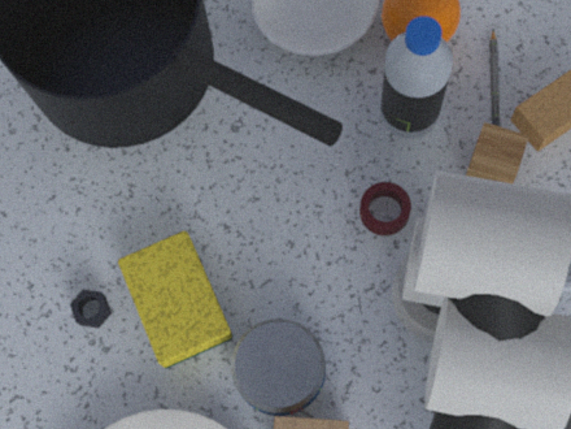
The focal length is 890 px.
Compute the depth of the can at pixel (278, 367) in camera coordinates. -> I'd estimate 30.8 inches.
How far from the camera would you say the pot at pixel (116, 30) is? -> The pot at pixel (116, 30) sits about 36.9 inches away.
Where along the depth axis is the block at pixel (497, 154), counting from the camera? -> That's 32.6 inches.
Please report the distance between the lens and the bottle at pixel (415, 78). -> Roughly 30.6 inches.
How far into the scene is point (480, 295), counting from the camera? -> It's roughly 19.3 inches from the lens.
